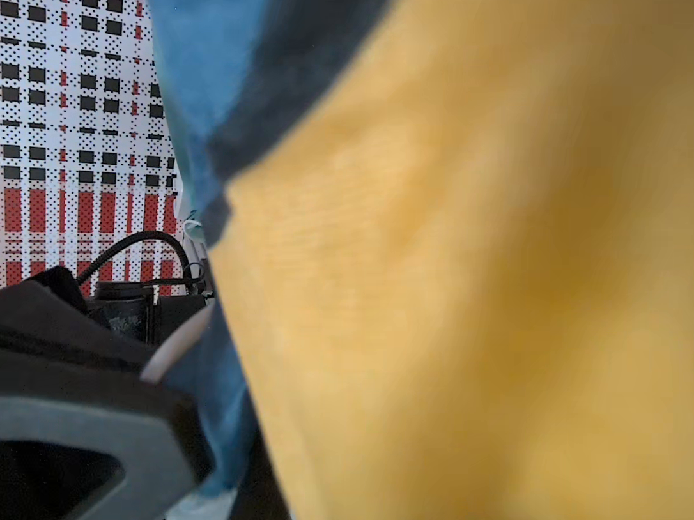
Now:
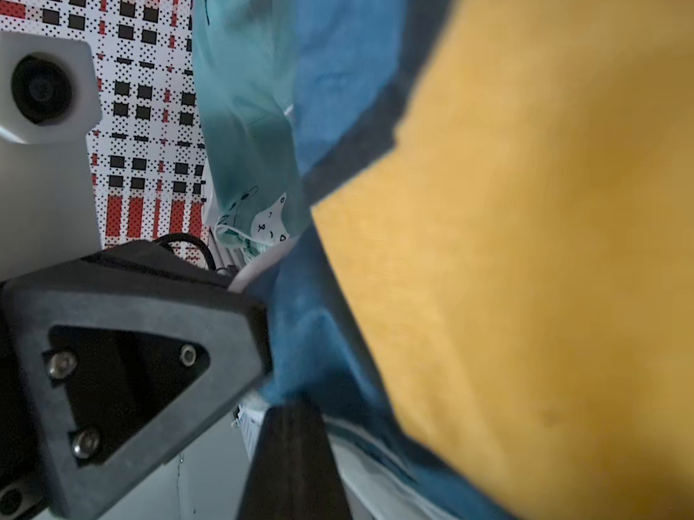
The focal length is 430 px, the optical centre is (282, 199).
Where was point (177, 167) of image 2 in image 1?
[149, 161]
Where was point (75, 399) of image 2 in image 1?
moved
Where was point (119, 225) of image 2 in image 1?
[91, 221]
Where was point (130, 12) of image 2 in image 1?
[92, 2]
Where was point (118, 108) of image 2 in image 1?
[85, 102]
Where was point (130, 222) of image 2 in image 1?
[102, 218]
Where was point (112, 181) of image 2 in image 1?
[82, 176]
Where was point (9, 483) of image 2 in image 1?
moved
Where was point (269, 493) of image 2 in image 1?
on the gripper
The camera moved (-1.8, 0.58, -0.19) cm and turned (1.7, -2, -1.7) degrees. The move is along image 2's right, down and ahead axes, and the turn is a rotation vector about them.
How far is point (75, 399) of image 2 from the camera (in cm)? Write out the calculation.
In image 1: it moved, so can't triangulate
Depth by eye ≈ 11.8 cm
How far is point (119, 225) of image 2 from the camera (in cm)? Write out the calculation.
In image 1: (91, 221)
Lens distortion: small
Corrected for the turn = (91, 221) rotated by (-1.7, 2, 1.7) degrees = (108, 228)
Shift in x = 108 - 119 = -11 px
Pixels from centre = 108 - 282 = -174 px
Depth = (focal length × move right - pixels from centre × move ahead) / shift = (430 × (-1.8) - (-174) × (-0.19)) / (-11) = (-774 - 33.06) / (-11) = -807.06 / (-11) = 73.4 cm
